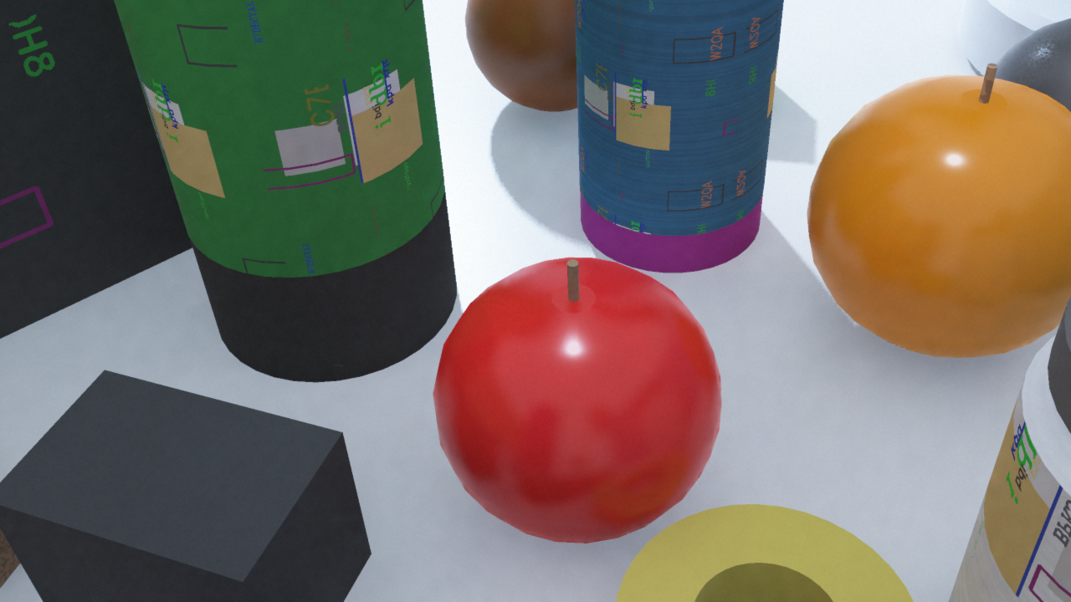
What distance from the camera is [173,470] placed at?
0.799 ft

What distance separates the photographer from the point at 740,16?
11.87 inches

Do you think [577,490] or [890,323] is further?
[890,323]

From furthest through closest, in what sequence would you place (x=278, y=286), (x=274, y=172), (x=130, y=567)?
(x=278, y=286) → (x=274, y=172) → (x=130, y=567)

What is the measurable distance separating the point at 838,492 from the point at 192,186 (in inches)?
7.29

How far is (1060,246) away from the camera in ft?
0.902

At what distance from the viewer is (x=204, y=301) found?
35.7cm

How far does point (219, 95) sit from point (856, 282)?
16.9 centimetres

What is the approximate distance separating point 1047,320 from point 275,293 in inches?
8.03

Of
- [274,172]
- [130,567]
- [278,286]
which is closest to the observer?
[130,567]

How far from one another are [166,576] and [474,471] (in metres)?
0.068

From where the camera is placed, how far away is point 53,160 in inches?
12.98

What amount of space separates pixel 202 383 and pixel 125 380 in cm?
6.3

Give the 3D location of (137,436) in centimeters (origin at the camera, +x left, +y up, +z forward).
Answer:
(9.0, -3.1, 25.2)

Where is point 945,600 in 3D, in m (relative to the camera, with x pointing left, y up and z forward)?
(-0.096, -0.070, 0.261)

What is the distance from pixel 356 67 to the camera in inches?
10.57

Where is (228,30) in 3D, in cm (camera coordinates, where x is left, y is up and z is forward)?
(6.9, 6.1, 25.2)

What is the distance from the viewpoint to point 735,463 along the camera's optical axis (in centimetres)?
29.6

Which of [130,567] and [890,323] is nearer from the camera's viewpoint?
[130,567]

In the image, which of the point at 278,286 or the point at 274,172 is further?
the point at 278,286

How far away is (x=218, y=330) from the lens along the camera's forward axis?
346 millimetres

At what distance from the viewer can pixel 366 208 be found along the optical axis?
0.293 metres

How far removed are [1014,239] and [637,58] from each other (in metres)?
0.109
